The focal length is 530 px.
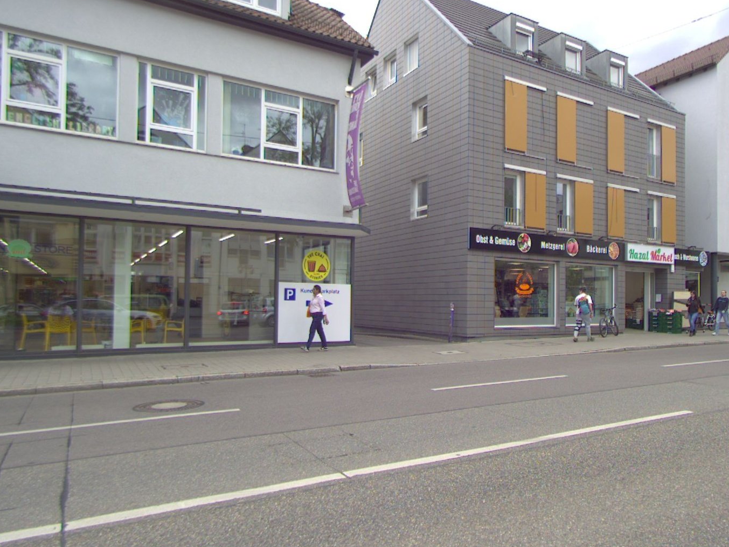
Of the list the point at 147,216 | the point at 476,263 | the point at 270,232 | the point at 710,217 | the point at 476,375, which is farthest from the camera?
the point at 710,217

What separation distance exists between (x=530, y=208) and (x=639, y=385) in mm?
10747

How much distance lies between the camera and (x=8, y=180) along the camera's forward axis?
11.3 meters

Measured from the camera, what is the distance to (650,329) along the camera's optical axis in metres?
20.2

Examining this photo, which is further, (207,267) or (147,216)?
(207,267)

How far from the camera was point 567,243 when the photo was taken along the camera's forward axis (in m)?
18.5

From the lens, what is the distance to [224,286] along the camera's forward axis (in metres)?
17.3

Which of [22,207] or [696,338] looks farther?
[696,338]

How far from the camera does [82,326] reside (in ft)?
43.5

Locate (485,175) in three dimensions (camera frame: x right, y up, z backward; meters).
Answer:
(3.90, 3.02, -16.89)

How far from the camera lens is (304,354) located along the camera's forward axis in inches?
475

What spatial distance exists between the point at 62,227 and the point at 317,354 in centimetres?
709

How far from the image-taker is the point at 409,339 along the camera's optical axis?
15.8m

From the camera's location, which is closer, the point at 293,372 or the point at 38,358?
the point at 293,372

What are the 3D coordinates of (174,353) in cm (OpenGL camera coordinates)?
(-418, -172, -1198)

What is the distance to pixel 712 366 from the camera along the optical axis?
9.90 metres

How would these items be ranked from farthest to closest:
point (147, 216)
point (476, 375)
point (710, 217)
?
point (710, 217) → point (147, 216) → point (476, 375)

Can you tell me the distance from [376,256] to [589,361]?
11473 mm

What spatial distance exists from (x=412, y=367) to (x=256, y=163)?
264 inches

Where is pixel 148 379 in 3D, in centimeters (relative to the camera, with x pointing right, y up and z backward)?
(-361, -171, -910)

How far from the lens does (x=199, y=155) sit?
13.0m

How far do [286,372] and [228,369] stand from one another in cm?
106

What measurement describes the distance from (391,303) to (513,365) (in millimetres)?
9959
